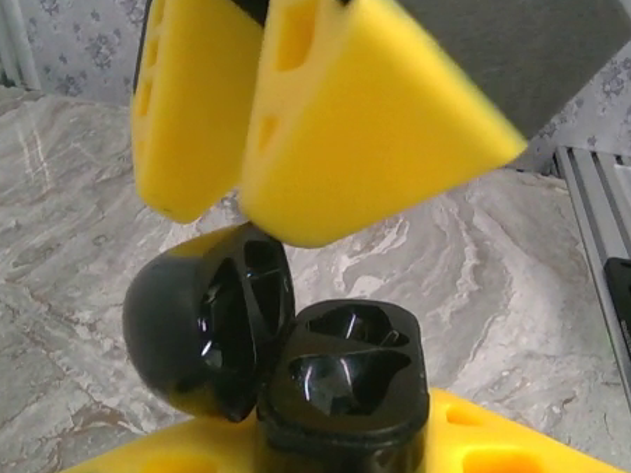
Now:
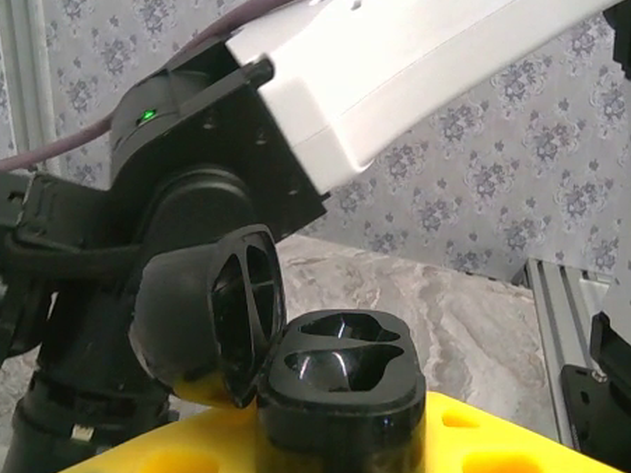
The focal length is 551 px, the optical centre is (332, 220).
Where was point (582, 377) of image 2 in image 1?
[628, 269]
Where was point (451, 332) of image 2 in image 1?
[485, 231]
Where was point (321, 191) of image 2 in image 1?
moved
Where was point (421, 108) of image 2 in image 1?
moved
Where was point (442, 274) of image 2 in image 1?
hidden
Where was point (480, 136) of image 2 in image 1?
hidden
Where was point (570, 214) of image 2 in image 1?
[605, 95]
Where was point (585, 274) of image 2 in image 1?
[619, 160]
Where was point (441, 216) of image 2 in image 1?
hidden
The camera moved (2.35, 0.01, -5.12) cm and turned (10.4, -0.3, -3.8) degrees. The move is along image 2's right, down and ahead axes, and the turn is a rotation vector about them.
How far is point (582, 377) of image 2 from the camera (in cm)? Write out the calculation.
Same point in image 1: (628, 269)
Lens distortion: small
Without the rotation = (628, 269) rotated by (-10.4, 0.3, 3.8) degrees = (635, 394)
Parallax in x = 635 - 582 = 53 px
Pixels from centre = 635 - 332 = 303 px
Depth = (focal length · move right - pixels from centre · move ahead) / parallax = (551 · 2.35 - 303 · (-5.12)) / 53 = (1294.85 - (-1551.36)) / 53 = 2846.21 / 53 = 53.7 cm
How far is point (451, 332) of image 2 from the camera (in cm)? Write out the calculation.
Same point in image 1: (485, 231)
Lens distortion: small
Without the rotation = (485, 231) rotated by (-10.4, 0.3, 3.8) degrees = (487, 343)
Parallax in x = 487 - 451 = 36 px
Pixels from centre = 487 - 332 = 155 px
Depth = (focal length · move right - pixels from centre · move ahead) / parallax = (551 · 2.35 - 155 · (-5.12)) / 36 = (1294.85 - (-793.6)) / 36 = 2088.45 / 36 = 58.0 cm
